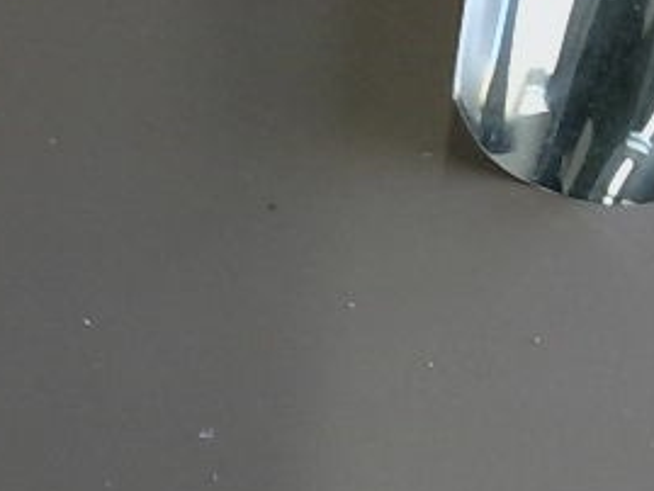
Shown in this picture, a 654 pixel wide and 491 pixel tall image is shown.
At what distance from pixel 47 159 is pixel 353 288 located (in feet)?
0.285

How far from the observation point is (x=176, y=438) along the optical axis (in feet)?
1.003

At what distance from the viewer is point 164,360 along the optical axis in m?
0.306

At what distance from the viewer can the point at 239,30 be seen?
0.988 ft

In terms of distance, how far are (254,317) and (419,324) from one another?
44mm

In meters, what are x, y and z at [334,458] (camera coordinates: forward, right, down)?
(0.302, 0.002, 0.057)

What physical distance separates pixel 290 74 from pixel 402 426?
98 millimetres

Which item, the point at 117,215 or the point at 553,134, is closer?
the point at 553,134

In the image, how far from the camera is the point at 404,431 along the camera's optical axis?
0.300 meters

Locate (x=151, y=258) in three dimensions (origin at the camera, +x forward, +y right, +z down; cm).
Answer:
(30.5, -4.6, 0.3)

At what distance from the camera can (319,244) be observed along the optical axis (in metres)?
0.301

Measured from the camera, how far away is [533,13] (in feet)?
0.893

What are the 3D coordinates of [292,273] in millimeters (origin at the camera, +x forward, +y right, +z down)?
(302, -9, 7)

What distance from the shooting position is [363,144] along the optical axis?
299mm

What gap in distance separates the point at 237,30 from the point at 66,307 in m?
0.086

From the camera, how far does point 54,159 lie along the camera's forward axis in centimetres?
30.7

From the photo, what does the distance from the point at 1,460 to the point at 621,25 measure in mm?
196

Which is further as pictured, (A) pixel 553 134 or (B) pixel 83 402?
(B) pixel 83 402

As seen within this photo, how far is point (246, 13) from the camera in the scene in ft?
0.987

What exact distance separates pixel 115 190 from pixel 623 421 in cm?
14.8
